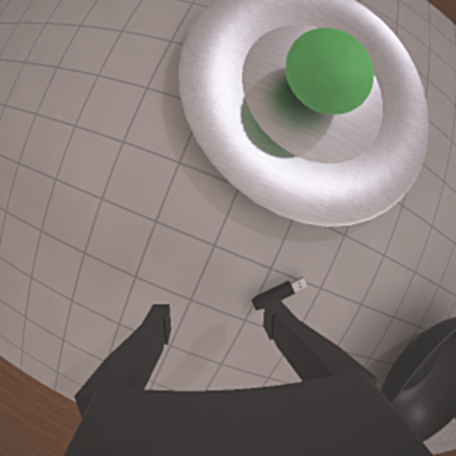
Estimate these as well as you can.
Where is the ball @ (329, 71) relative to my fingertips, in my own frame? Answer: The fingertips will meet the ball @ (329, 71) after a gripper-frame move of 6.8 cm to the right, 15.8 cm up and 2.1 cm back.
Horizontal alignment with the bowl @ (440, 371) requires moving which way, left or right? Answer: From the hand's current position, the bowl @ (440, 371) is to the right.
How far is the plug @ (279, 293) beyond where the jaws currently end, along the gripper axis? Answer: To be level with the plug @ (279, 293), the gripper must still advance 3.0 cm.
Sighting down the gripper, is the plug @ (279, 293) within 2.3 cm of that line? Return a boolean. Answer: False
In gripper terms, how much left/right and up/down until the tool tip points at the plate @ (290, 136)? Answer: To aim the arm at the plate @ (290, 136), jog it 6.0 cm to the right and 12.7 cm up.
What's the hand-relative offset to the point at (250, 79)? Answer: The move that takes the tool tip to the point at (250, 79), in its own frame, is 2.9 cm to the right, 17.5 cm up and 4.1 cm forward.
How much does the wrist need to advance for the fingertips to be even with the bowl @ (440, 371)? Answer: The remaining forward travel before the fingers are even with the bowl @ (440, 371) is 2.0 cm.
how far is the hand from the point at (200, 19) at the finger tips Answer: Straight-line range from the fingertips to the point at (200, 19): 22.9 cm.
